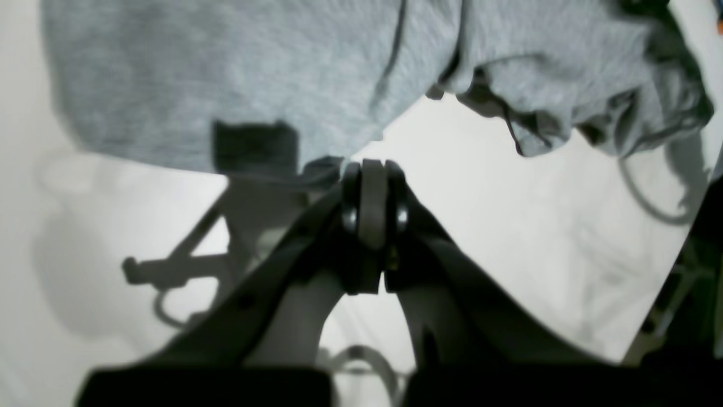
What's the straight distance from point [598, 200] over to point [108, 41]?
A: 15.9 inches
B: 4.0 inches
C: 8.0 inches
D: 31.5 inches
Answer: A
What's the camera's distance to point [108, 41]?
A: 5.8 inches
B: 8.6 inches
Answer: A
Need the closer of point [207, 128] and point [492, 40] to the camera.
A: point [207, 128]
B: point [492, 40]
Answer: A
What's the camera depth reading for point [168, 237]?
A: 3.2 inches
B: 7.0 inches
C: 15.3 inches
Answer: B
Does point [133, 256] appear closer to the camera than point [686, 203] in this picture?
A: No
B: Yes
Answer: B
Distance from camera to point [598, 200]: does it exceed 20 inches?
A: Yes
B: No
Answer: B
Next, the distance between point [168, 237] and point [207, 128].
A: 4.9 inches
B: 2.7 inches
Answer: B
